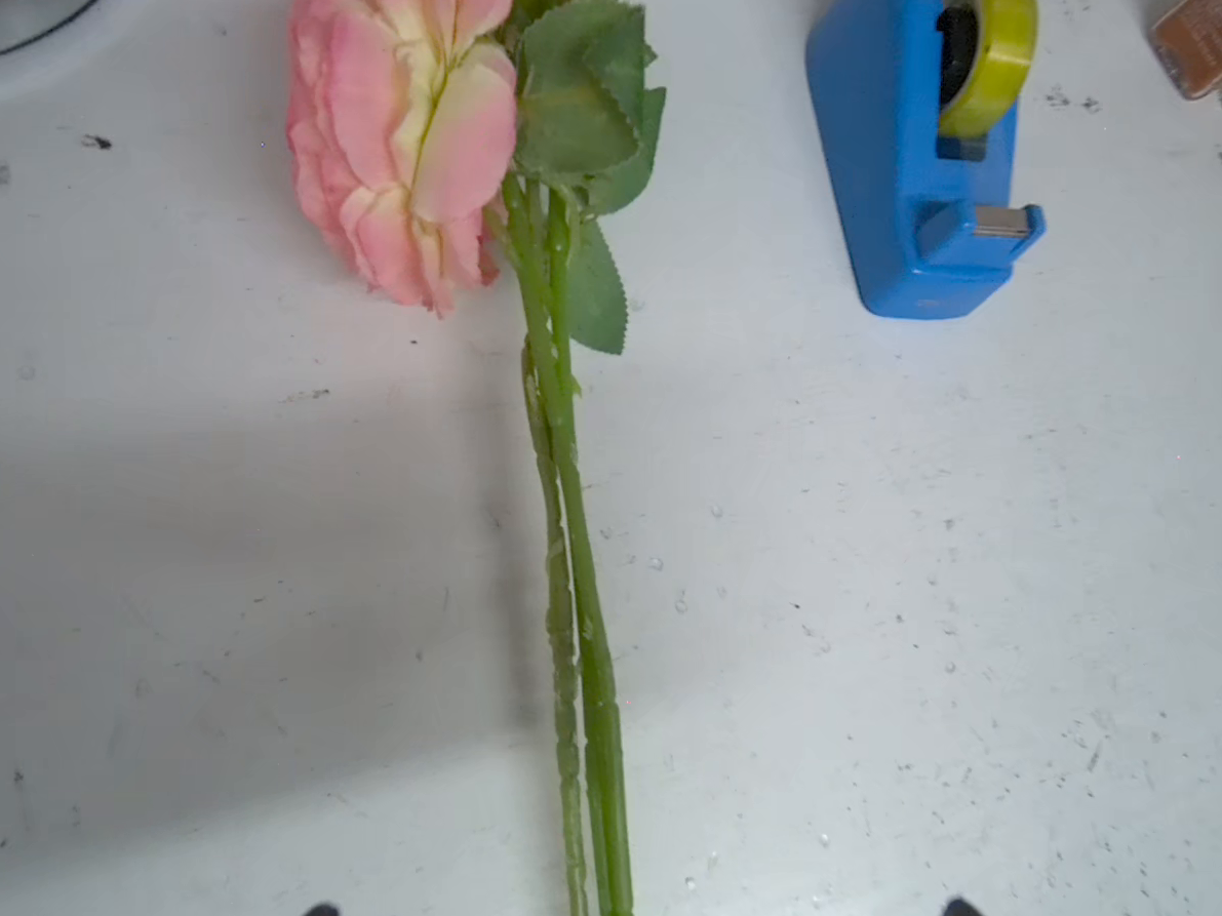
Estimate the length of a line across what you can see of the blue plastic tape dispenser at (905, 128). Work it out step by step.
Physical span ~ 6.8 cm
Opposite edges: (820, 132), (1016, 124)
Apparent span = sqrt((1016 - 820)**2 + (132 - 124)**2) = 196 px
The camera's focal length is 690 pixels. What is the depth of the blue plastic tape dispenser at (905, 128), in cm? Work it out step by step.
Distance from the camera = focal length * physical span / apparent span = 690 * 6.8 / 196 = 23.9 cm
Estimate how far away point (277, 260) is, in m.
0.20
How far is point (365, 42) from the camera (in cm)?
14.1
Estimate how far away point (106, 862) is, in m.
0.16
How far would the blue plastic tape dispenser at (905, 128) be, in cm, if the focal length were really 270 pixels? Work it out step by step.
Distance from the camera = focal length * physical span / apparent span = 270 * 6.8 / 196 = 9.4 cm
